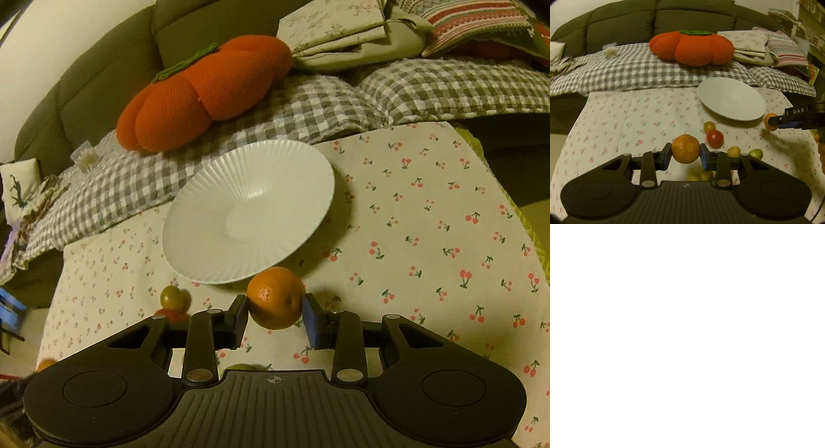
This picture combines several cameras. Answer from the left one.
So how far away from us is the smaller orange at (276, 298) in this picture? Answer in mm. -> 134 millimetres.
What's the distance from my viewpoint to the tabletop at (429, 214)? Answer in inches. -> 9.0 inches.
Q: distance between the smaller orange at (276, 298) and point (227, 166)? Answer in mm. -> 261 millimetres.
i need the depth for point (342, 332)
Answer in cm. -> 8.1 centimetres.
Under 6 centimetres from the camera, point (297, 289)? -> Nope.
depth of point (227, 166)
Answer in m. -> 0.347 metres.
